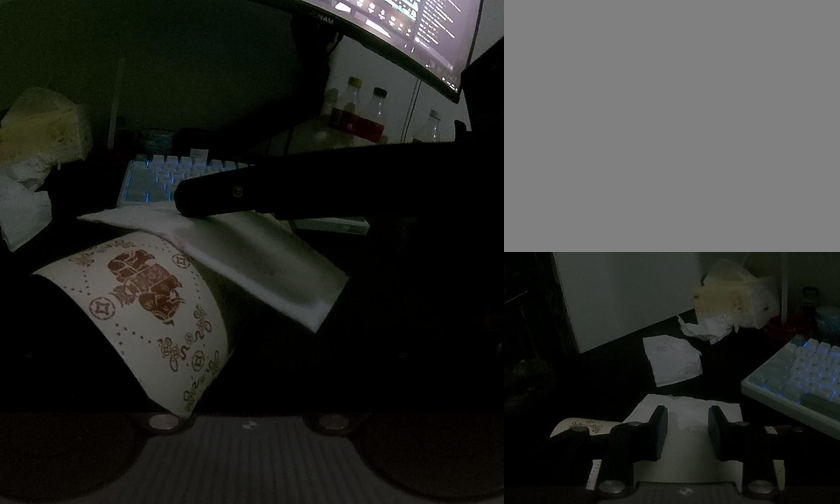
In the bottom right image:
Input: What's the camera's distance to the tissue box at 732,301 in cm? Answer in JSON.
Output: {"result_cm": 43}
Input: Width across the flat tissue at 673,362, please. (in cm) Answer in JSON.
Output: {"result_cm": 7}
